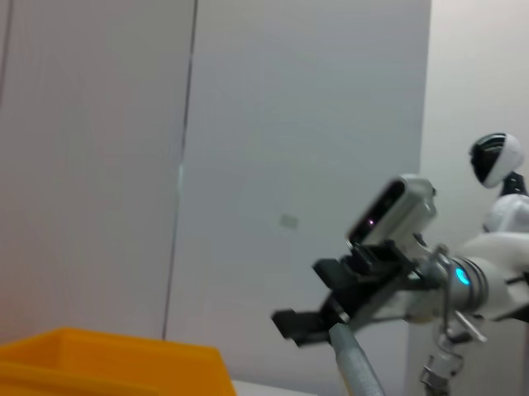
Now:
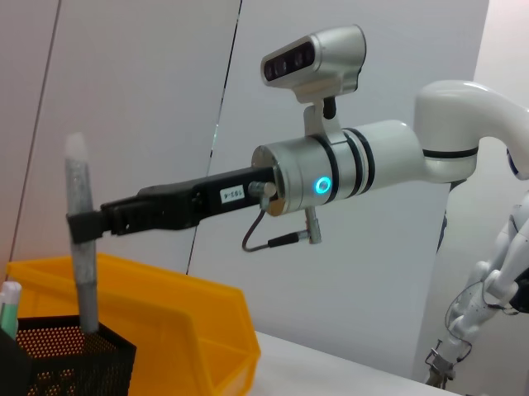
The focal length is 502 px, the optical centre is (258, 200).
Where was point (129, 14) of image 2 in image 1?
[74, 82]
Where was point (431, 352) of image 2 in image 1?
[424, 370]
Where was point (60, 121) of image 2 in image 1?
[12, 199]
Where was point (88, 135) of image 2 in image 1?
[44, 208]
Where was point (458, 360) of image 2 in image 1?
[452, 374]
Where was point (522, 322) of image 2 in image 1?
[508, 326]
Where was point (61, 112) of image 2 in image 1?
[12, 190]
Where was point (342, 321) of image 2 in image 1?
[328, 358]
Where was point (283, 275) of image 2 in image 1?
[263, 318]
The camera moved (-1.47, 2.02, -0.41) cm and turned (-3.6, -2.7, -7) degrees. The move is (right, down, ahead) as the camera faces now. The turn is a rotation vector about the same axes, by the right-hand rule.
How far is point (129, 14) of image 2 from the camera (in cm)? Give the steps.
In image 1: (74, 82)
Lens distortion: small
With the camera's turn undone = (74, 82) rotated by (3.6, 2.7, 7) degrees = (115, 30)
Disparity in y = 30 - 14 = 16 px
Pixels from centre = 30 - 200 = -170 px
Depth = (focal length * move down - pixels from centre * move ahead) / disparity = (502 * 2.02 - (-170) * (-0.41)) / 16 = (1014.04 - 69.7) / 16 = 944.34 / 16 = 59.0 cm
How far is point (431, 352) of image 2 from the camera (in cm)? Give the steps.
In image 1: (424, 370)
Lens distortion: small
With the camera's turn undone = (424, 370) rotated by (3.6, 2.7, 7) degrees = (427, 358)
Disparity in y = 358 - 352 = 6 px, too small to triangulate
Depth ~ 192.8 cm
